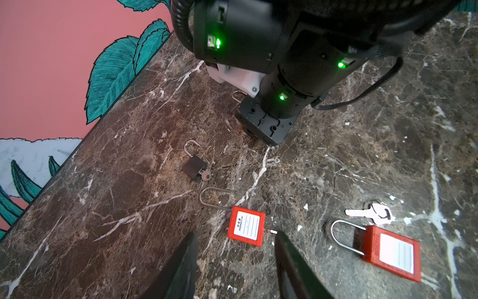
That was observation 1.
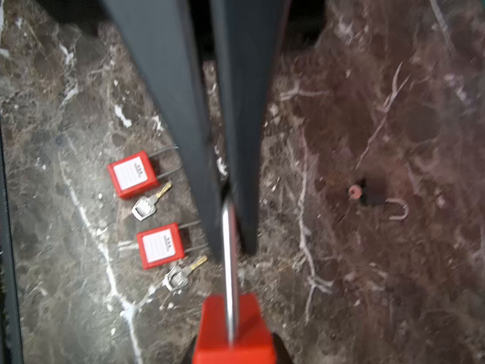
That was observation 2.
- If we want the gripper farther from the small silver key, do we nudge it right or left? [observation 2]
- Right.
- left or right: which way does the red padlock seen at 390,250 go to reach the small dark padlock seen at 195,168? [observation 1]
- Left.
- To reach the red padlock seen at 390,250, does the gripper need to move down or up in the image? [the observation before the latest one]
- Down.
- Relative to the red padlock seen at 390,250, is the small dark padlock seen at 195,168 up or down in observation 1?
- Up.
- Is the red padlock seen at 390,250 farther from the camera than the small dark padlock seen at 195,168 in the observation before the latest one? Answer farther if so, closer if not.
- Closer.
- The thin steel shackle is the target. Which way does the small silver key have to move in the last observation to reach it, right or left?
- Right.
